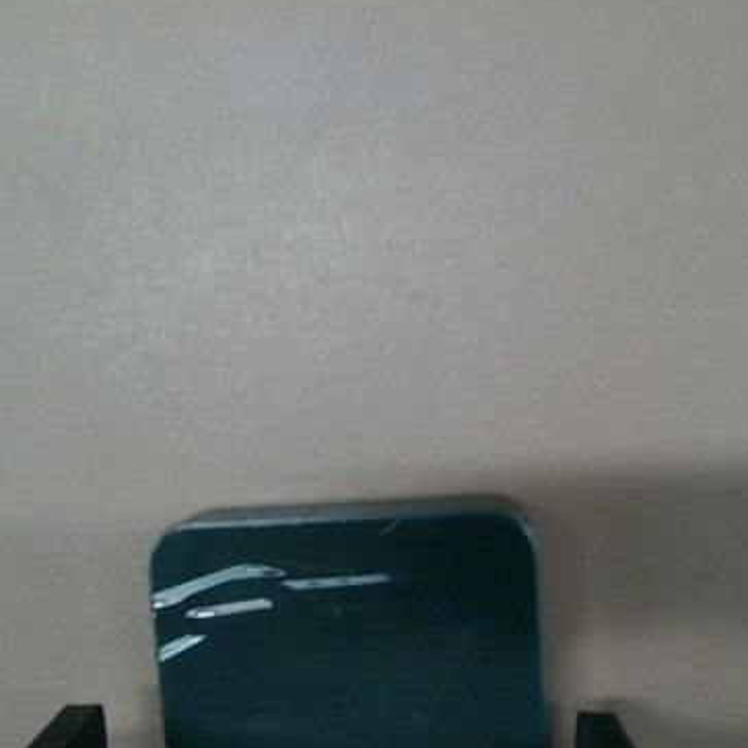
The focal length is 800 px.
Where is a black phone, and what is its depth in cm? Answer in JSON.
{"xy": [351, 648], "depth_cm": 14.6}
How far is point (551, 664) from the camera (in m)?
0.16
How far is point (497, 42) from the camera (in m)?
0.15
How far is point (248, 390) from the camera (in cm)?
16.1
